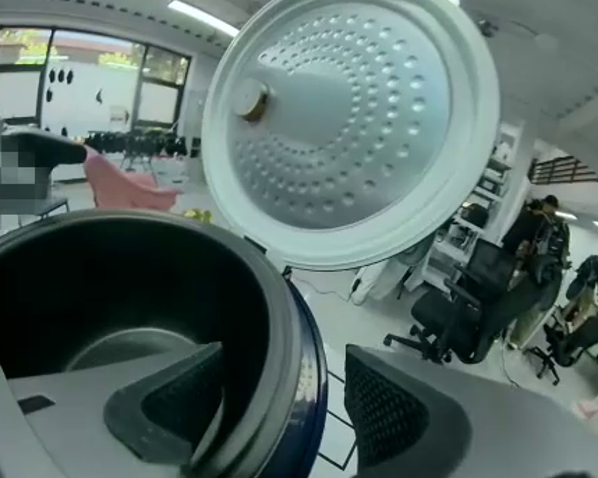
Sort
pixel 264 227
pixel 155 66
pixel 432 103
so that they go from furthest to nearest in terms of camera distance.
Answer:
pixel 155 66 > pixel 264 227 > pixel 432 103

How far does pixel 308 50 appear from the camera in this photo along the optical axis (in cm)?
14.9

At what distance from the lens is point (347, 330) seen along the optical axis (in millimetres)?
1563

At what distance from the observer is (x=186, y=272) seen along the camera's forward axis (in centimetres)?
14.6

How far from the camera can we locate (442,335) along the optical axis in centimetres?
107.7

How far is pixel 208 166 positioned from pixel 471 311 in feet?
4.961

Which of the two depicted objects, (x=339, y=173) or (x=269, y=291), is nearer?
(x=269, y=291)

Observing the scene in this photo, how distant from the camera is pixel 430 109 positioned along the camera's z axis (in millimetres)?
114

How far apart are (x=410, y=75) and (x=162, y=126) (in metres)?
4.792

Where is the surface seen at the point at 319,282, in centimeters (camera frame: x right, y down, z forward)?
(21.0, 42.9, 205.7)

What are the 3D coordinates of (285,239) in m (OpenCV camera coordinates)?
(-0.012, 0.000, 0.179)

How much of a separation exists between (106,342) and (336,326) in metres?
1.633

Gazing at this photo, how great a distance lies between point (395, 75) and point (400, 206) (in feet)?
0.308

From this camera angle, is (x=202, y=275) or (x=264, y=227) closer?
(x=202, y=275)

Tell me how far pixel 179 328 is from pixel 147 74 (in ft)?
15.541

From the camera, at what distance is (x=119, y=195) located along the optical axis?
119.6 centimetres

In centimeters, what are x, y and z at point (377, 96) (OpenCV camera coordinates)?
(5.7, -10.2, 13.1)

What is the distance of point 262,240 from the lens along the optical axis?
18.5 centimetres

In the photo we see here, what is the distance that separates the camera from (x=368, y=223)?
0.146m

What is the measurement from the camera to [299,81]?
0.160m

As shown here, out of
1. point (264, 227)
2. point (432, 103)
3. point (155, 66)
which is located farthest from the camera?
point (155, 66)

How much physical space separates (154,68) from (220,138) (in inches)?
182.67

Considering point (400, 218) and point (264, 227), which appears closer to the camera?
point (400, 218)
